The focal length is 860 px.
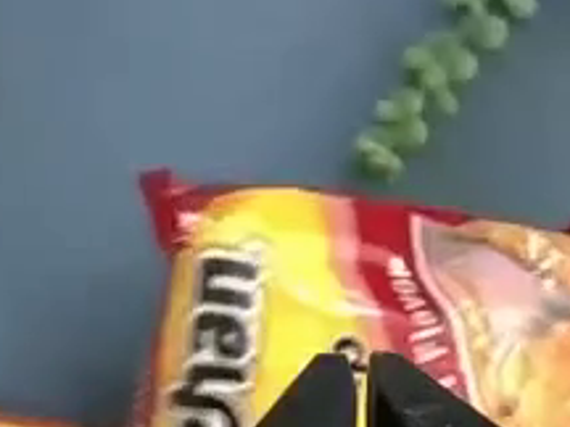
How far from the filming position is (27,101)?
0.227m

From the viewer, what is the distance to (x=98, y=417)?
0.211m

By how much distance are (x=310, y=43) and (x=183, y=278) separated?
0.087m

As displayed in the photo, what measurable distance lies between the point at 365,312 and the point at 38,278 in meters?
0.092

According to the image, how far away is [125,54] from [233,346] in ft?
0.324

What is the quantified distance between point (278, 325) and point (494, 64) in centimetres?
10.3

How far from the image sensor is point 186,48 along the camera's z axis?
0.230m

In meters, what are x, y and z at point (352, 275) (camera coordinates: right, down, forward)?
(0.013, 0.012, 0.173)

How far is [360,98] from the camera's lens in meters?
0.228

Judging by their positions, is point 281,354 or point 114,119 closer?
point 281,354

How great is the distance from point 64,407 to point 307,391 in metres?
0.135

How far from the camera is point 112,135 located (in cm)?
22.5

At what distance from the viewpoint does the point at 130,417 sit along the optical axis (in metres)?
0.211

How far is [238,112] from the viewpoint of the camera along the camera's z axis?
0.227m

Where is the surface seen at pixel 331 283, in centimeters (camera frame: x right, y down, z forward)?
(0.9, 1.4, 17.1)

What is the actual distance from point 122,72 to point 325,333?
10.0 cm

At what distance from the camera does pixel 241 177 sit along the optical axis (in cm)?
22.3

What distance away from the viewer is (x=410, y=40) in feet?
0.756

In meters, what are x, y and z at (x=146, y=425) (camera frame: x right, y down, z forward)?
(-0.027, 0.042, 0.169)

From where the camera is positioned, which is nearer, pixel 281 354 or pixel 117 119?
pixel 281 354
